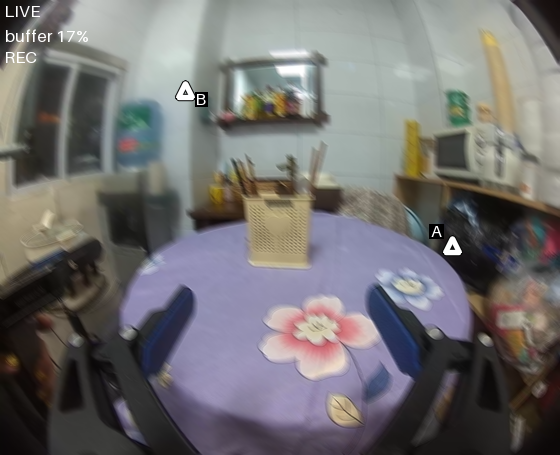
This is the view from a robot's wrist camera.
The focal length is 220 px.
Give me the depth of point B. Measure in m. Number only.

0.998

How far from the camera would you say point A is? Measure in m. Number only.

0.628

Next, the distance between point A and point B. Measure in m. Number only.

1.547

